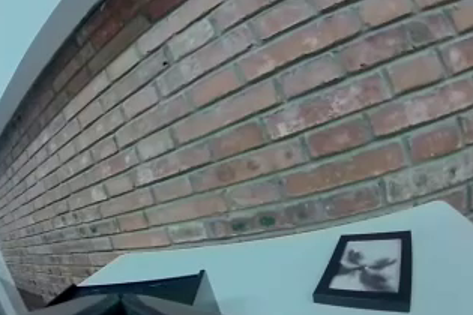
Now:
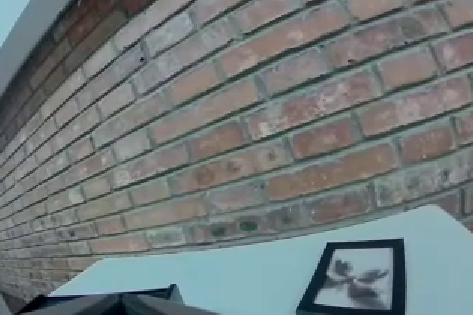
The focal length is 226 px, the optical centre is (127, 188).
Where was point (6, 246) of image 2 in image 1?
[26, 243]
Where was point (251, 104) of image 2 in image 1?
[269, 106]
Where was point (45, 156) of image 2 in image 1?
[68, 156]
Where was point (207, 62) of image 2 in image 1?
[228, 66]
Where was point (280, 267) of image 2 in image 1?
[297, 258]
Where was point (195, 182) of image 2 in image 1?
[217, 179]
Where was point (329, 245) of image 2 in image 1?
[342, 237]
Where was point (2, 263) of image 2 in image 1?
[21, 260]
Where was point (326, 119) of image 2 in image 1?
[339, 120]
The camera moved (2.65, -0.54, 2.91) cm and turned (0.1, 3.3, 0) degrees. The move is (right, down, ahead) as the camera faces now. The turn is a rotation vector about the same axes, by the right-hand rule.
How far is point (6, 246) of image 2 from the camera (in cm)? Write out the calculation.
Match in image 1: (26, 243)
Lens distortion: too large to triangulate
Depth by eye ~ 124.0 cm
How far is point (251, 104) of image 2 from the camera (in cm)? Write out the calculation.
Match in image 1: (269, 106)
Lens distortion: too large to triangulate
Depth by eye ~ 35.0 cm
